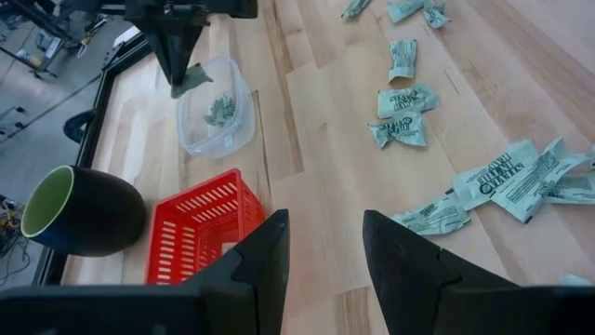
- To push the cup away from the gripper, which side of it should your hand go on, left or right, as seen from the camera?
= right
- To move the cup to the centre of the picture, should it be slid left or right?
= right
